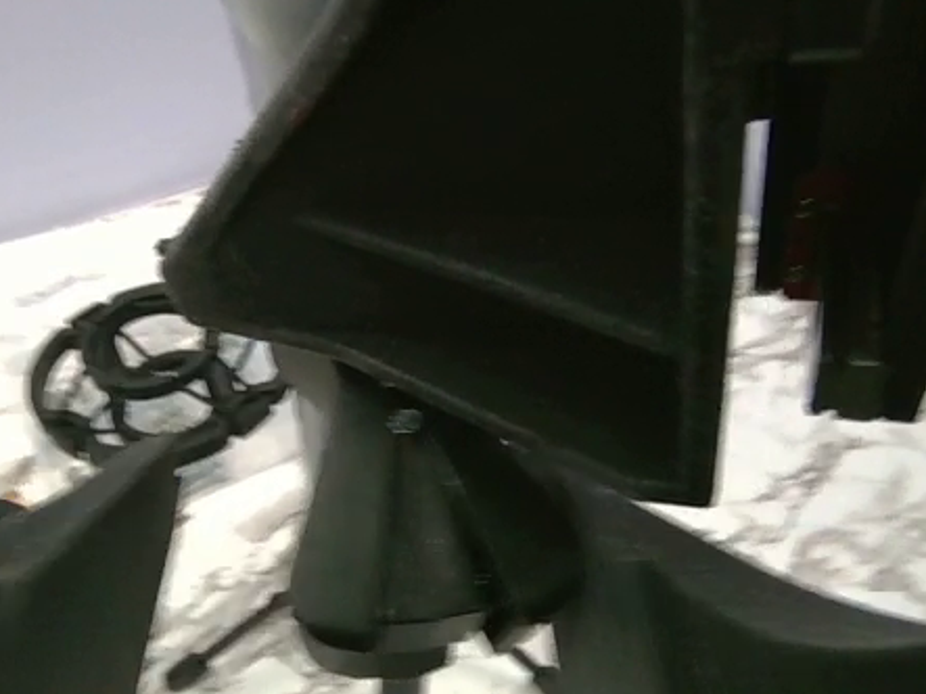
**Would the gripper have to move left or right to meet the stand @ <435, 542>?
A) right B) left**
A

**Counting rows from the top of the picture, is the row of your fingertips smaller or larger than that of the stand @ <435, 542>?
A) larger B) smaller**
B

